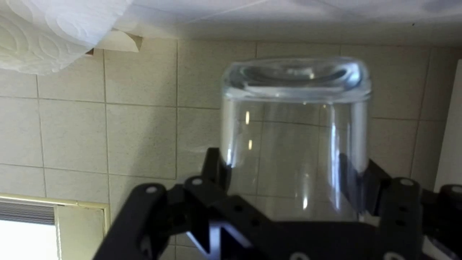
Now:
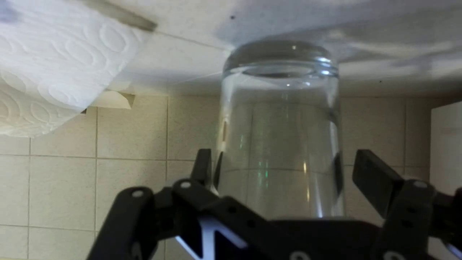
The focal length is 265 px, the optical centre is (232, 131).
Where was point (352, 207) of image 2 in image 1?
hidden
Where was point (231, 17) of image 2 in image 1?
out of view
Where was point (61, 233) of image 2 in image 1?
[76, 175]
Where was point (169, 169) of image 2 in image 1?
[179, 116]
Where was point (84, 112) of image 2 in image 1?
[91, 53]
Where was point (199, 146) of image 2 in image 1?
[211, 94]
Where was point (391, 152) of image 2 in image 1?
[407, 105]
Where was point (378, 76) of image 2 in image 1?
[412, 17]
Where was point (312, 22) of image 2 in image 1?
out of view
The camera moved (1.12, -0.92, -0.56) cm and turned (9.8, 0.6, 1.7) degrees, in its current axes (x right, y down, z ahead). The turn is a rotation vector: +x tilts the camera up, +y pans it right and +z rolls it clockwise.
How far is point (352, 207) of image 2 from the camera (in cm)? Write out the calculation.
In image 1: hidden, so can't triangulate
Estimated depth ≈ 36.2 cm
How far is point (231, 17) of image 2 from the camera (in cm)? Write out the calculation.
In image 1: out of view, so can't triangulate
Estimated depth ≈ 11.0 cm
